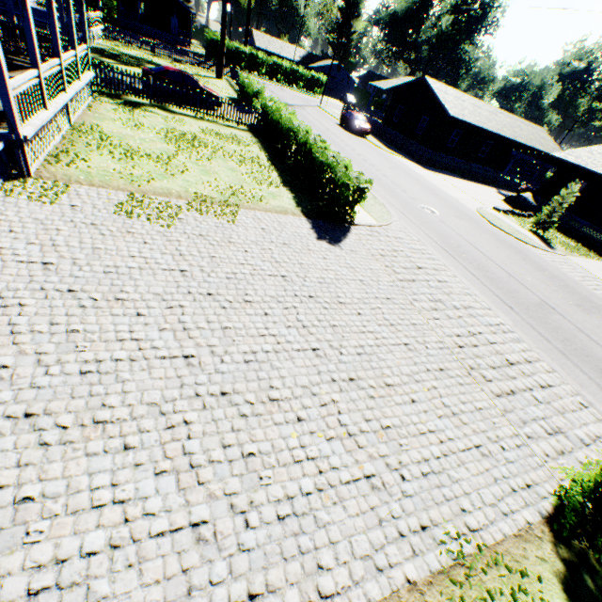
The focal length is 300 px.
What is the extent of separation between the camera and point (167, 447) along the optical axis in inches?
162

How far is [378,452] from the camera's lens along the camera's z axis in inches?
195

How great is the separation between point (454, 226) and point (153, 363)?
54.8 feet

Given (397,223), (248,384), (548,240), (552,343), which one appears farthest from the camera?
(548,240)

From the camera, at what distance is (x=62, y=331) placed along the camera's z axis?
4938mm

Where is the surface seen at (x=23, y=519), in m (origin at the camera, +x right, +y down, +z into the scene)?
(-2.93, 2.31, 3.18)

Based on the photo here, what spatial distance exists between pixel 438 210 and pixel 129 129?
655 inches

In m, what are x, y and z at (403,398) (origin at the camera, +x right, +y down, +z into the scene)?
(2.04, 1.95, 6.02)

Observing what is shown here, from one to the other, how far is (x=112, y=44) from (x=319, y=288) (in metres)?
37.5

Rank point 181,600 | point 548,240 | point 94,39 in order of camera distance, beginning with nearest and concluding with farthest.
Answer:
point 181,600 → point 548,240 → point 94,39

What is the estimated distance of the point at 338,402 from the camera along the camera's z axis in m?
5.49

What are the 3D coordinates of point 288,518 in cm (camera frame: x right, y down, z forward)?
(-16, 281, 389)

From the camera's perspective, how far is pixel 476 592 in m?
3.89

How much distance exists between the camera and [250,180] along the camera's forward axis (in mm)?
12547

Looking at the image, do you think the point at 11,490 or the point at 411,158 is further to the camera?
the point at 411,158

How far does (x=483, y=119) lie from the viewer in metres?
32.0

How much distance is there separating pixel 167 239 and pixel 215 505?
6211 mm

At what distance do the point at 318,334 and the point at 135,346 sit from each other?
11.7ft

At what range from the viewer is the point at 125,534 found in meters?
3.32

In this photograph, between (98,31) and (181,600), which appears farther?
(98,31)

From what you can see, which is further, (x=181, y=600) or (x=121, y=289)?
(x=121, y=289)

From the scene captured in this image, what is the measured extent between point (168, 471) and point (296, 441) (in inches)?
72.1

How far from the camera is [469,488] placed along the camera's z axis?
4.96 m
